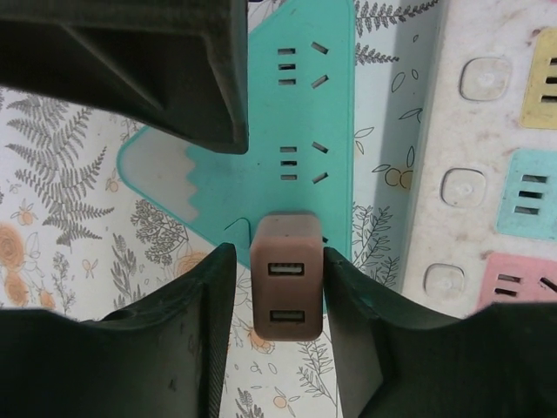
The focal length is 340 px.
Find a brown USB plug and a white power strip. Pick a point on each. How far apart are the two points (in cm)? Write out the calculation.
Brown USB plug: at (287, 246), depth: about 12.0 cm
White power strip: at (463, 239), depth: about 14.2 cm
Offset across the image: about 7.5 cm
Depth offset = 14.2 - 12.0 = 2.2 cm
Straight-line distance = sqrt(offset across the image^2 + depth offset^2) = sqrt(7.5^2 + 2.2^2) = 7.8 cm
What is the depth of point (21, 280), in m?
0.299
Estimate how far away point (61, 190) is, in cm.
25.9
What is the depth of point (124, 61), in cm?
5.8
